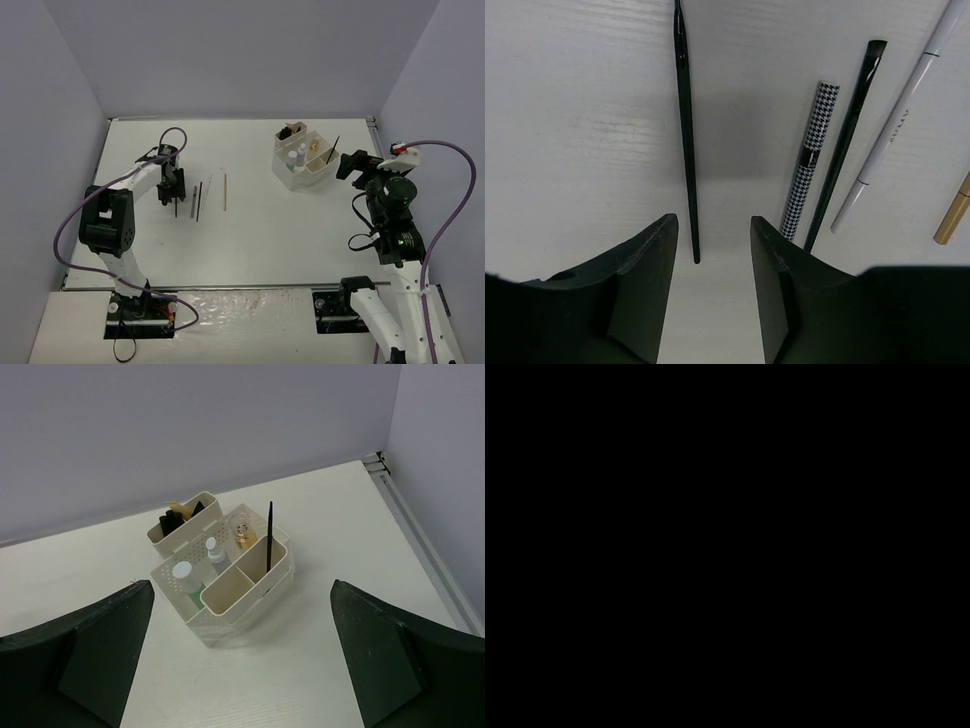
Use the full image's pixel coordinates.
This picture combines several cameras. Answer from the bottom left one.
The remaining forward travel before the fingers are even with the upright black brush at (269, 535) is 19 cm.
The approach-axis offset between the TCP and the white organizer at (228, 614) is 10 cm.
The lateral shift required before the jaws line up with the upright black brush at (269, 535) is 4 cm to the right.
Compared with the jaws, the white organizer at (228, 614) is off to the left.
